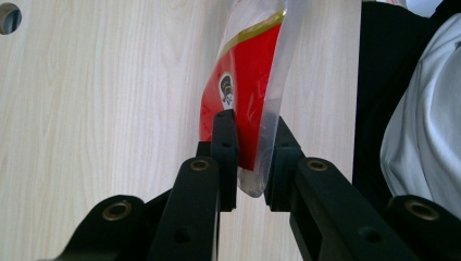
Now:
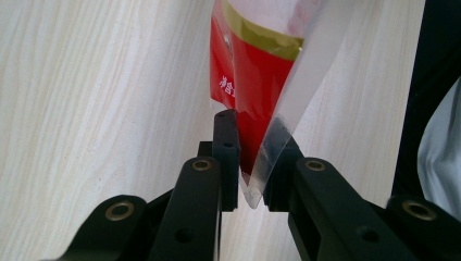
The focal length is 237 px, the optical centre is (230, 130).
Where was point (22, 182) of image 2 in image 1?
hidden
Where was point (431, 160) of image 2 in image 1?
[387, 161]
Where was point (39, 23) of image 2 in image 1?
[93, 120]
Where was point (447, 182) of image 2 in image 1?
[398, 177]
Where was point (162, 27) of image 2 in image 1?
[172, 107]
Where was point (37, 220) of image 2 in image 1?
hidden
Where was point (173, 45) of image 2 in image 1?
[182, 118]
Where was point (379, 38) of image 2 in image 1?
[328, 84]
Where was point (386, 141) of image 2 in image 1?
[342, 160]
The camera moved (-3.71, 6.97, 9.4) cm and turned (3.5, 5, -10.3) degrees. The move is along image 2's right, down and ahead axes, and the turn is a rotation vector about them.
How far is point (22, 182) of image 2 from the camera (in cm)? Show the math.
In image 1: hidden, so can't triangulate
Depth by eye ≈ 20.3 cm
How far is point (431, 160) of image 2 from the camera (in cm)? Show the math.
In image 1: (387, 161)
Lens distortion: small
Without the rotation = (387, 161) rotated by (-3.5, -5, 10.3) degrees = (352, 199)
Shift in x = 352 − 431 = -79 px
Pixels from centre = 352 − 230 = 122 px
Depth = (focal length × move right − pixels from centre × move ahead) ÷ shift = (237 × (-3.71) − 122 × 9.4) ÷ (-79) = (-879.27 − 1146.8) ÷ (-79) = -2026.07 ÷ (-79) = 25.6 cm
